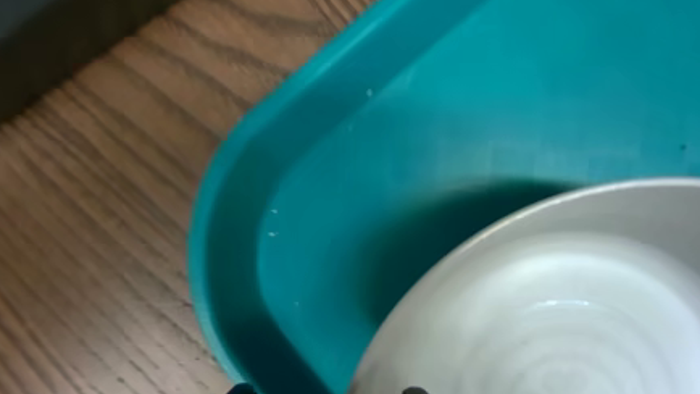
Input: What's the depth of point column 102, row 393 in this frame?
[a] 14.6 centimetres
[b] 3.5 centimetres
[c] 9.0 centimetres
[d] 5.6 centimetres
Output: [a] 14.6 centimetres
Input: What's the depth of point column 607, row 333 in this frame?
[a] 13.0 centimetres
[b] 22.5 centimetres
Output: [a] 13.0 centimetres
Input: What's the depth of point column 20, row 349 in this frame?
[a] 3.8 centimetres
[b] 14.6 centimetres
[c] 7.5 centimetres
Output: [b] 14.6 centimetres
Input: What's the depth of point column 354, row 233 in this frame?
[a] 30.9 centimetres
[b] 14.4 centimetres
Output: [b] 14.4 centimetres
Input: What's the depth of point column 58, row 299 in this frame?
[a] 29.8 centimetres
[b] 20.9 centimetres
[c] 14.6 centimetres
Output: [c] 14.6 centimetres
Input: What's the depth of point column 84, row 121 in this frame?
[a] 51.6 centimetres
[b] 27.6 centimetres
[c] 14.8 centimetres
[d] 7.9 centimetres
Output: [c] 14.8 centimetres
